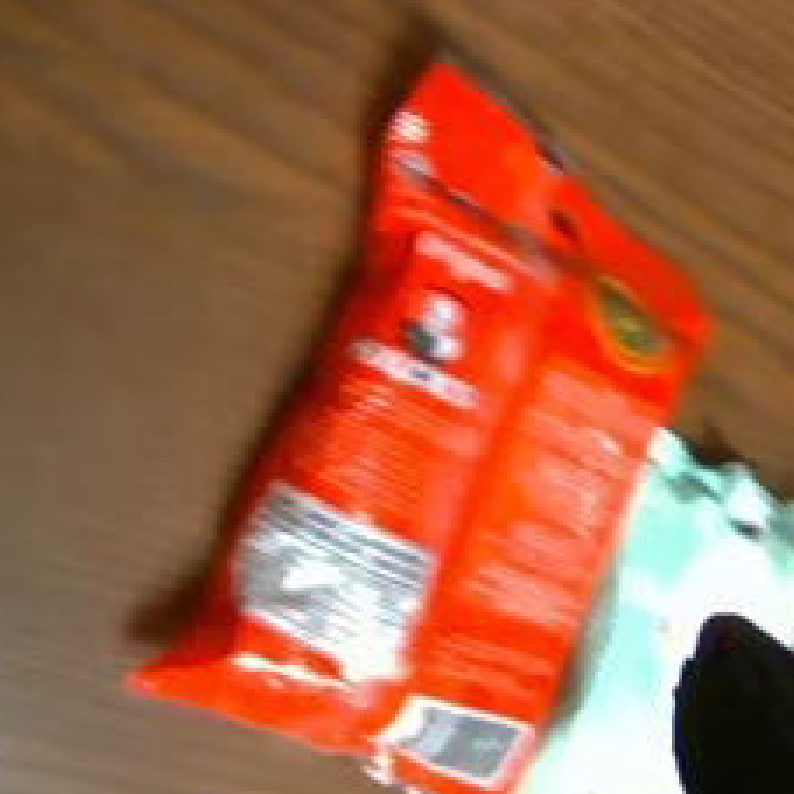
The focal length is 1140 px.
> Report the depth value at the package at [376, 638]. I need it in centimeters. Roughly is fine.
approx. 26 centimeters
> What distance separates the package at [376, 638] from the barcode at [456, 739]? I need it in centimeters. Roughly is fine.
approx. 4 centimeters
